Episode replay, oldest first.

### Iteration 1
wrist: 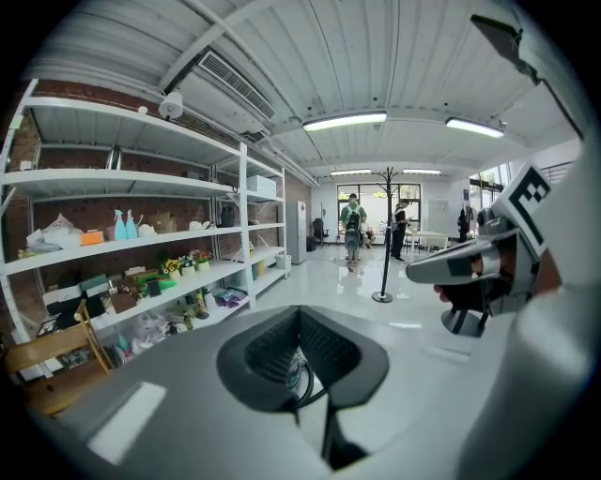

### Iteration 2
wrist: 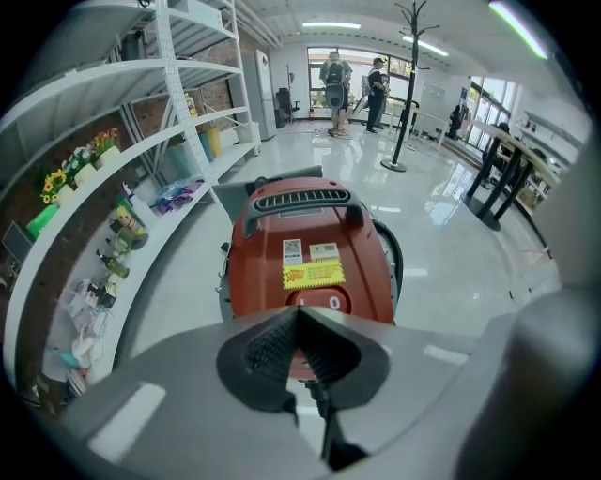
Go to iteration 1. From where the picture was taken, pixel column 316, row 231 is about 568 cm away.
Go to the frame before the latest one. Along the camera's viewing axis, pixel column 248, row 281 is 153 cm out.
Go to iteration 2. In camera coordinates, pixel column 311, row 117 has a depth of 359 cm.
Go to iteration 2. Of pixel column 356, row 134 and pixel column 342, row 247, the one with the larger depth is pixel column 356, row 134.
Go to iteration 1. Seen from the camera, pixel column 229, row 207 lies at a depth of 130 cm.
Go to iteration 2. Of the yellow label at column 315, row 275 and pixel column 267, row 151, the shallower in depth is the yellow label at column 315, row 275.
